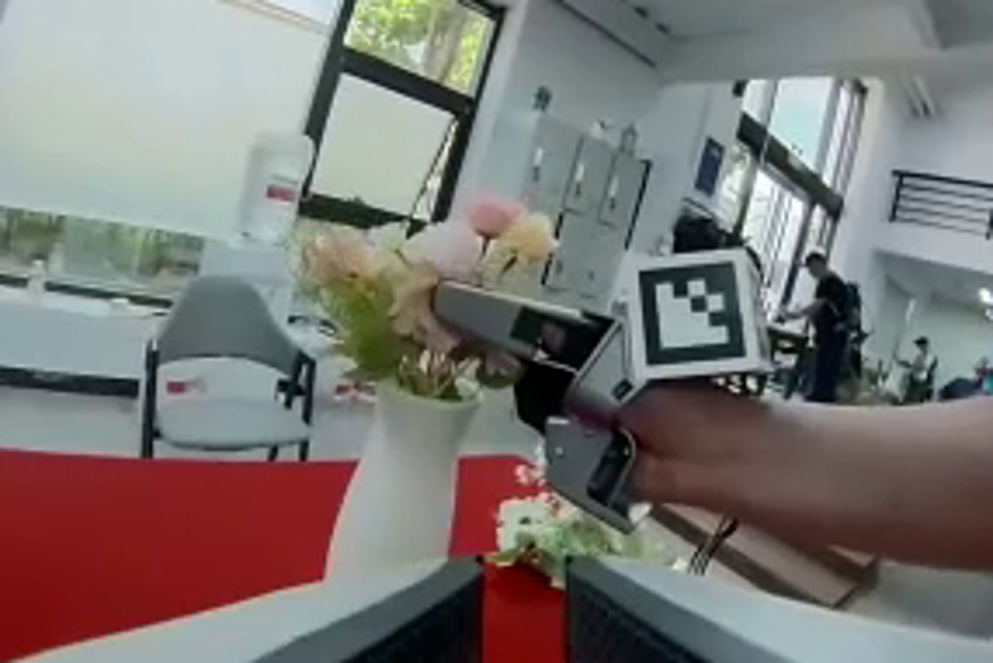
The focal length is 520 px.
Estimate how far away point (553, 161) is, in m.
2.77
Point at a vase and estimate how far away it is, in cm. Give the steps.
Location: (394, 525)
Endpoints: (352, 479), (454, 497)
Apparent size = sqrt((454 - 352)^2 + (497 - 479)^2) = 104 px
True size ≈ 7.5 cm
Distance from the camera = focal length * true size / apparent size = 520 * 7.5 / 104 = 37.5 cm
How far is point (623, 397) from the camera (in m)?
0.27
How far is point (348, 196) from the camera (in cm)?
294.6
